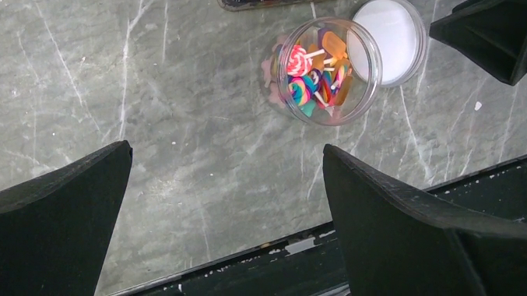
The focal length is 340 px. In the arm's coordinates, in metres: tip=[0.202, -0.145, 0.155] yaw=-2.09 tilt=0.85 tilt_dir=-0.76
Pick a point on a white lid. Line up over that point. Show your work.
White lid: pixel (387, 15)
Where the gripper would land: (188, 119)
Error right in the picture ~ 0.188 m
Error up in the picture ~ 0.097 m
Picture right, in the arm's axes = (cos(yaw), sin(yaw)) = (cos(-2.09), sin(-2.09)) = (-0.496, -0.868)
Picture up, in the arm's axes = (-sin(yaw), cos(yaw)) = (0.868, -0.496)
Move = error right * picture right + error up * picture up = 0.188 * (-0.496, -0.868) + 0.097 * (0.868, -0.496) = (-0.009, -0.211) m
New position = tip + move = (0.202, -0.145) + (-0.009, -0.211) = (0.193, -0.356) m
Length of the move = sqrt((-0.009)**2 + (-0.211)**2) = 0.211 m
Lined up already (within 0.02 m)? 0.211 >= 0.02, so no
